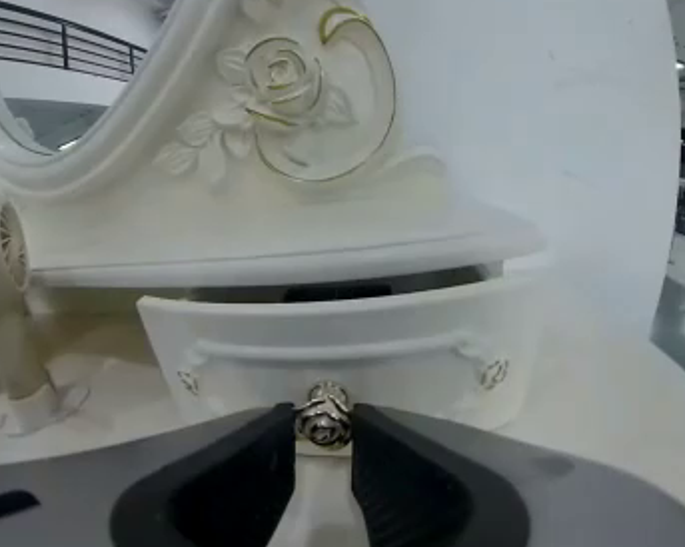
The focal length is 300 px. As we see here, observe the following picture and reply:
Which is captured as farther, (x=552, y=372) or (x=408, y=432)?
(x=552, y=372)

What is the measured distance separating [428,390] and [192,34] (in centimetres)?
27.8

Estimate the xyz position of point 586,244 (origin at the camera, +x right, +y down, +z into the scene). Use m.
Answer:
(0.245, -0.027, 0.258)

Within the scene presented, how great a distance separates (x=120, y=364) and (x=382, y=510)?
0.228 meters

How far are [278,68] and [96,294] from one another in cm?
29.5

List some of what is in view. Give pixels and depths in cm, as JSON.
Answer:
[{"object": "small metal rosette knob", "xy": [322, 414], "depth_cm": 10.5}, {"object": "drawer", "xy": [342, 342], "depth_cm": 10.9}]

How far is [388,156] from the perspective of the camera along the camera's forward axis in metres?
0.214

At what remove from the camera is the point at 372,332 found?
0.354ft

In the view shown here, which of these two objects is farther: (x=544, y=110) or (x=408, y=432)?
(x=544, y=110)

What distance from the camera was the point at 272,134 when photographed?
21.0cm

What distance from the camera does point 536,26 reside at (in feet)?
0.619

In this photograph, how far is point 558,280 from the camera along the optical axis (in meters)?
0.270

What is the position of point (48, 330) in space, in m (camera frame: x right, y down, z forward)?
(-0.332, 0.068, 0.255)

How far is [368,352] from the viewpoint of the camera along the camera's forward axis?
109 mm

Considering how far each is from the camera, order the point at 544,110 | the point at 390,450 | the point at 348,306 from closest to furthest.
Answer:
the point at 390,450, the point at 348,306, the point at 544,110

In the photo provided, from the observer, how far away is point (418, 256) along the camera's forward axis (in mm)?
110

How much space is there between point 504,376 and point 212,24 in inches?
11.41

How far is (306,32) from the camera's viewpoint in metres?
0.182
